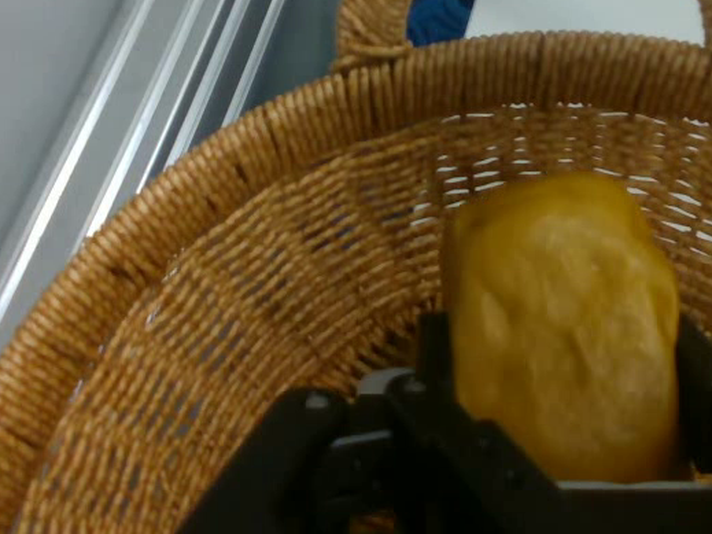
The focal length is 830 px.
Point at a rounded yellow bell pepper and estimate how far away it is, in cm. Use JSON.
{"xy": [567, 315], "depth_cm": 15.1}
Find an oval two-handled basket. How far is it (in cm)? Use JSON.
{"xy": [253, 220], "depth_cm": 23.5}
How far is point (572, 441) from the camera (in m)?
0.14
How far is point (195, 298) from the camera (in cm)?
23.2
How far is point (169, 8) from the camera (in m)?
0.43
